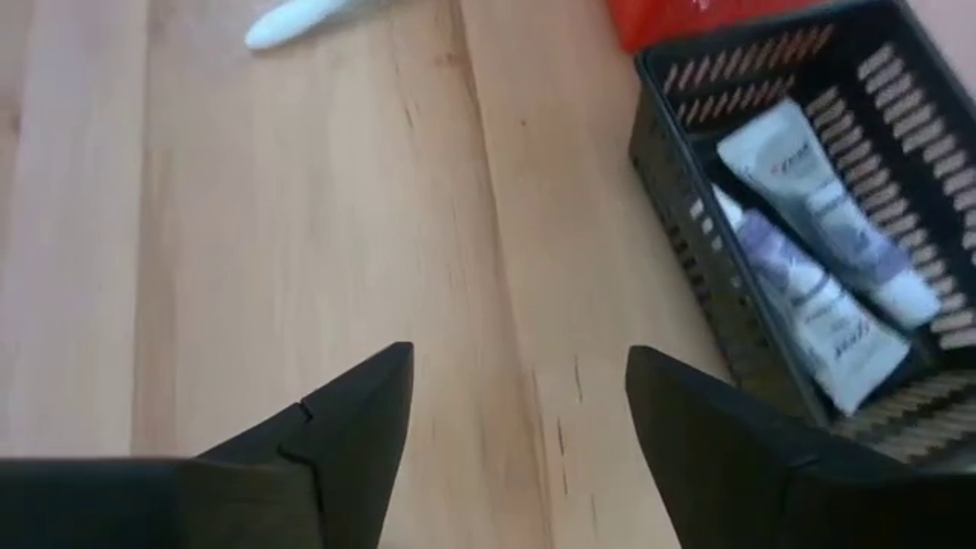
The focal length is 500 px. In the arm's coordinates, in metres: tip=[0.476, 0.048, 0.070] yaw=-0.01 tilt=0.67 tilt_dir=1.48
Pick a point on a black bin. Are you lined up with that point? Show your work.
Black bin: at (717, 330)
Spot straight below the gripper: (498, 391)
Error right in the image ≈ 0.082 m
Error up in the image ≈ 0.023 m
Image right, in the arm's axes = (cos(yaw), sin(yaw)) = (cos(-0.01), sin(-0.01)) = (1.000, -0.010)
Image up, in the arm's axes = (-sin(yaw), cos(yaw)) = (0.010, 1.000)
Move = error right × image right + error up × image up = 0.082 × (1.000, -0.010) + 0.023 × (0.010, 1.000) = (0.082, 0.022) m
New position = tip + move = (0.476, 0.048) + (0.082, 0.022) = (0.558, 0.070) m
Length of the move = √(0.082² + 0.022²) = 0.085 m
Lined up (within 0.02 m)? 0.085 ≥ 0.02, so no
